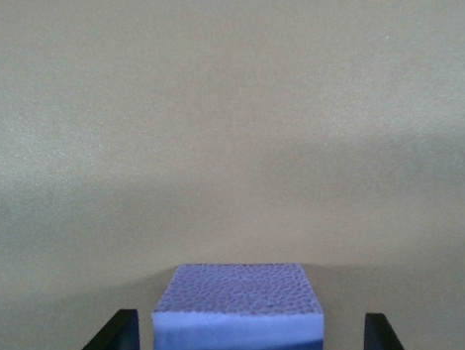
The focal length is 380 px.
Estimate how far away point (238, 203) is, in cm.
18.4
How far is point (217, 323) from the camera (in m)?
0.126
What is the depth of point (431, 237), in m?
0.193
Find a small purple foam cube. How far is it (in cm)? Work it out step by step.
Pixel: (238, 336)
Edge pixels: (153, 342), (323, 342)
Apparent span = 323 − 153 = 170 px
Real span ≈ 5.6 cm
Distance = focal length × real span / apparent span = 380 × 5.6 / 170 = 12.5 cm
